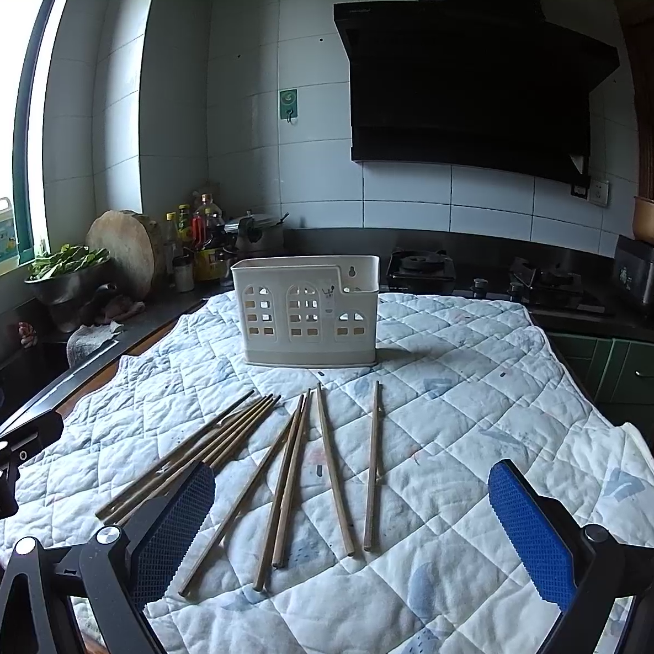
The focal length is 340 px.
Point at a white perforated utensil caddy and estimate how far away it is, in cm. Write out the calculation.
Location: (308, 313)
Edge pixels: (239, 314), (376, 310)
Span in the image = sqrt((376 - 239)**2 + (314 - 310)**2) = 137 px
Actual span ~ 18.5 cm
Distance from the camera = focal length * actual span / span in the image = 340 * 18.5 / 137 = 45.9 cm
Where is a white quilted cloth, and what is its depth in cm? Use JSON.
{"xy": [437, 619], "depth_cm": 17.3}
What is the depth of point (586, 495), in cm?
24.1
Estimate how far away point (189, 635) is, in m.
0.15
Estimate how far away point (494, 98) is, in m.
0.81
